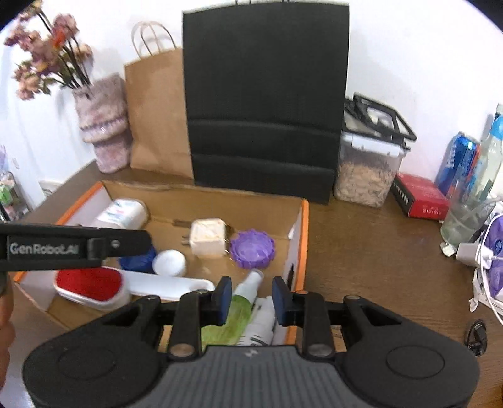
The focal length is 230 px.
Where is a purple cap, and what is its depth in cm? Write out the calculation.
Position in the image: (251, 248)
Edge pixels: (229, 250), (275, 248)
Size in the image = sqrt((275 - 229)**2 + (250 - 248)**2) = 46 px
True size ~ 5.6 cm
Depth = focal length * true size / size in the image = 230 * 5.6 / 46 = 28.0 cm
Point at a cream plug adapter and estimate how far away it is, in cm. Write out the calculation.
Position in the image: (209, 237)
Edge pixels: (206, 219), (208, 258)
Size in the image = sqrt((208 - 206)**2 + (258 - 219)**2) = 39 px
True size ~ 5.1 cm
Depth = focal length * true size / size in the image = 230 * 5.1 / 39 = 30.1 cm
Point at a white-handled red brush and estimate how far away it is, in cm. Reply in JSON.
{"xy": [91, 286], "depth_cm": 22.7}
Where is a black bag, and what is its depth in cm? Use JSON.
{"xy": [267, 100], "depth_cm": 30.5}
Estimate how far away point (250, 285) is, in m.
0.241
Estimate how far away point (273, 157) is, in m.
0.361
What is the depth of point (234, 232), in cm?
33.0
